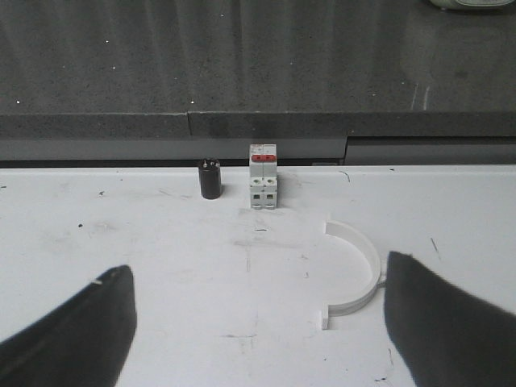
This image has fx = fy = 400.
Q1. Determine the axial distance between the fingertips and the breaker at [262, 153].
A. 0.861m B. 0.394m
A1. B

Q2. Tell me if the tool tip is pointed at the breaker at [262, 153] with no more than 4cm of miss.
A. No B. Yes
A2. A

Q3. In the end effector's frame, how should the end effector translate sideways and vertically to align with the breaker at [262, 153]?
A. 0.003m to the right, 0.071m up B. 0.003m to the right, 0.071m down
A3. B

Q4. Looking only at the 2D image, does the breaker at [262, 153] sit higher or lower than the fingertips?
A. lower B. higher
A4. B

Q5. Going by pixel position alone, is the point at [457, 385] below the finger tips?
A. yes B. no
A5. A

